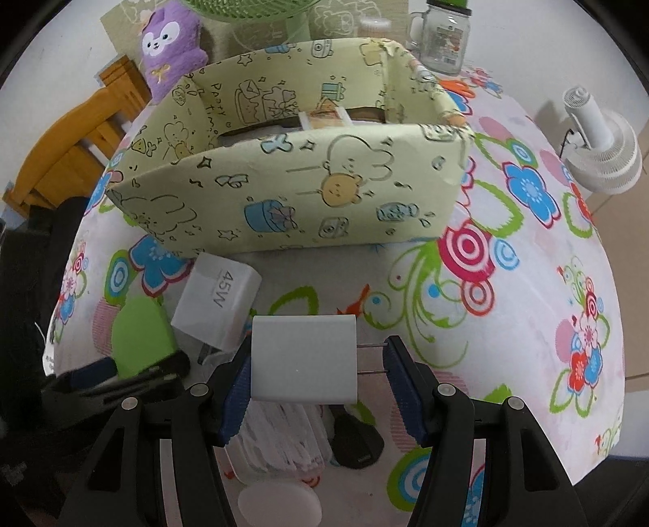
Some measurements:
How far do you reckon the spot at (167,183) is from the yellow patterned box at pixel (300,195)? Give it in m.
approx. 0.066 m

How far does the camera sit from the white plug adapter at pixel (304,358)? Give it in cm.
approx. 9.6 cm

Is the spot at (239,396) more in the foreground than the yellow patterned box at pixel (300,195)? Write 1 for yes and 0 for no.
1

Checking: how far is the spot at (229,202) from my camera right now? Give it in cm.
approx. 11.5 cm

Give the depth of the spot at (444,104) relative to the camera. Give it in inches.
approx. 3.6 in

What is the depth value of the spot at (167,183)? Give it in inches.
approx. 3.8 in

